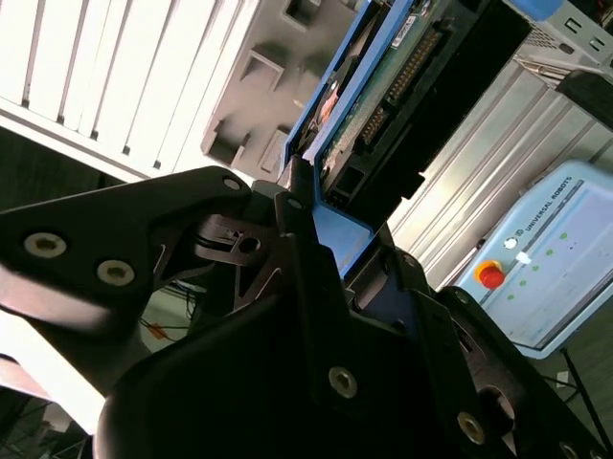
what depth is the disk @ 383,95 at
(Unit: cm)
12.2 centimetres
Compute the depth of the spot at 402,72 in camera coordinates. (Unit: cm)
11.8 centimetres
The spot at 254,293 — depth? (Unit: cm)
10.2 centimetres
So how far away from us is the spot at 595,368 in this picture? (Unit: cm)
188.9 centimetres
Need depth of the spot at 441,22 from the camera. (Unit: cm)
11.0 centimetres
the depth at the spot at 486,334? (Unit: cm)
10.8 centimetres
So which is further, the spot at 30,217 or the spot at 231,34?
The spot at 231,34
